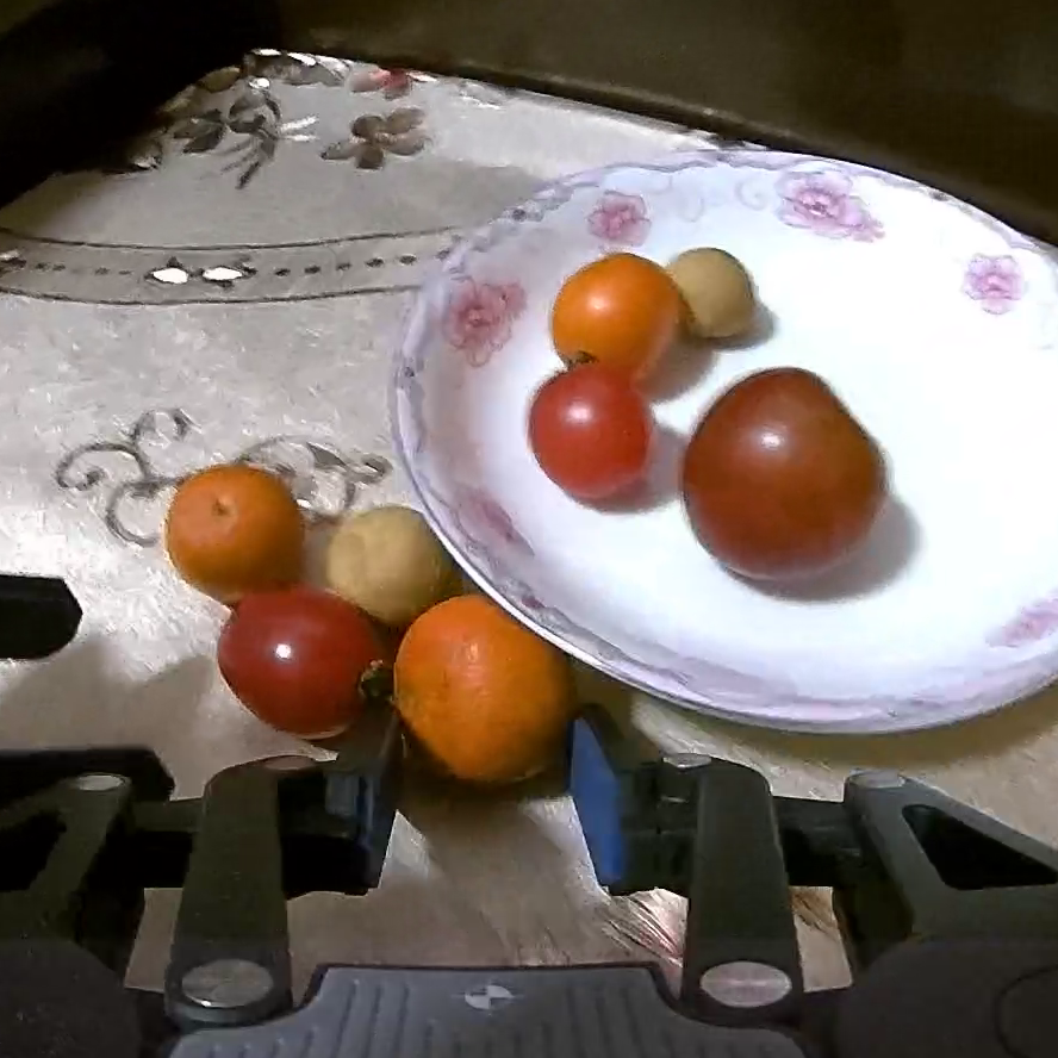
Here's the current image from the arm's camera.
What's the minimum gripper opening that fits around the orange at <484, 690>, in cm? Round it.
about 3cm
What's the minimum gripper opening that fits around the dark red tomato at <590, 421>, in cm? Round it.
about 3cm
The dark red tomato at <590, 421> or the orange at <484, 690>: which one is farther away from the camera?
the dark red tomato
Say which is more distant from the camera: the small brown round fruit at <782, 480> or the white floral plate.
the white floral plate
